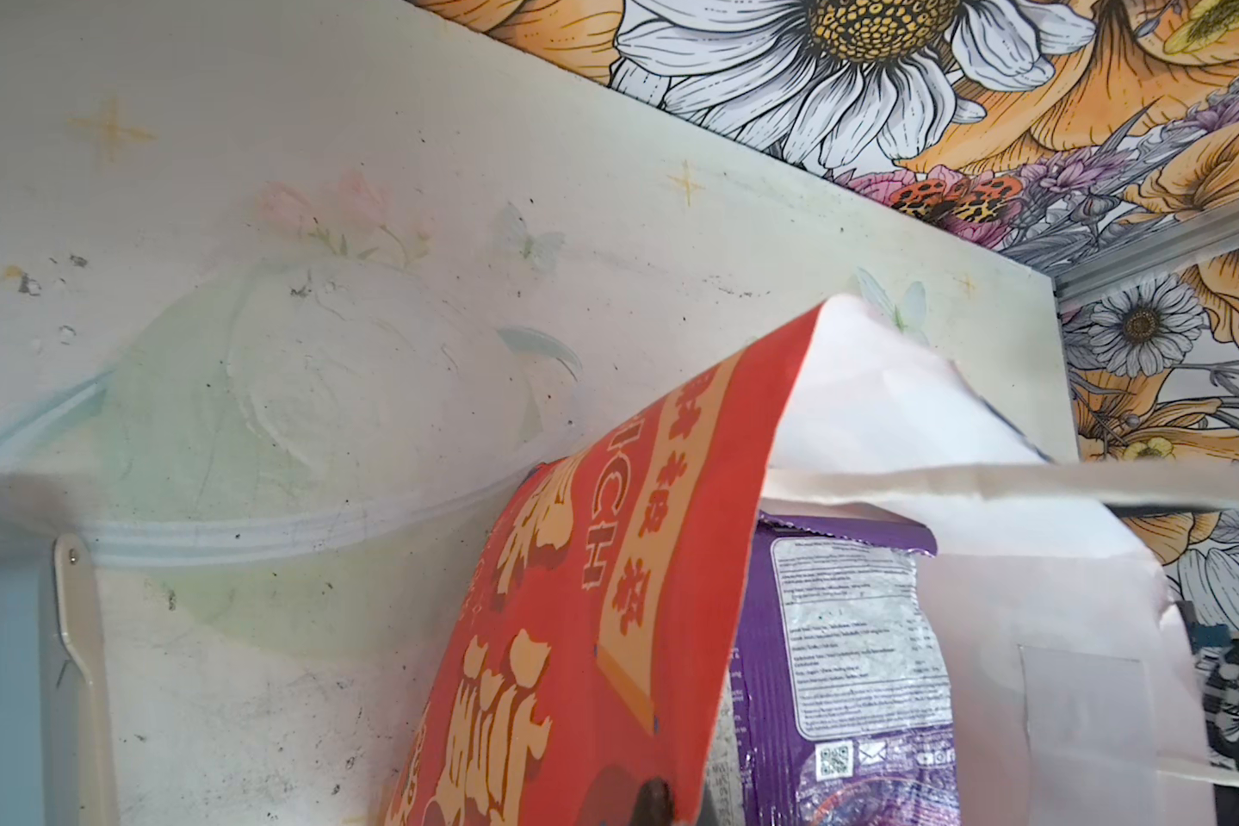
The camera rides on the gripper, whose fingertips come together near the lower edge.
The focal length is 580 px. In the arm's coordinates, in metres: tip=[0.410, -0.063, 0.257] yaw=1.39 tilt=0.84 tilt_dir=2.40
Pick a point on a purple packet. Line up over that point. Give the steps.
Purple packet: pixel (845, 703)
Spot straight below the gripper: (427, 687)
Gap right in the picture ≈ 0.097 m
Gap up in the picture ≈ 0.005 m (as if seen from straight overhead; perspective puts the point's pixel below the landing spot)
Picture right, in the arm's axes = (cos(yaw), sin(yaw)) = (cos(1.39), sin(1.39)) = (0.180, 0.984)
Picture up, in the arm's axes = (-sin(yaw), cos(yaw)) = (-0.984, 0.180)
Move = gap right × picture right + gap up × picture up = 0.097 × (0.180, 0.984) + 0.005 × (-0.984, 0.180) = (0.013, 0.096) m
New position = tip + move = (0.410, -0.063) + (0.013, 0.096) = (0.423, 0.033) m
Length of the move = √(0.013² + 0.096²) = 0.097 m
Lined up to begin with (within 0.02 m)? 0.097 ≥ 0.02, so no
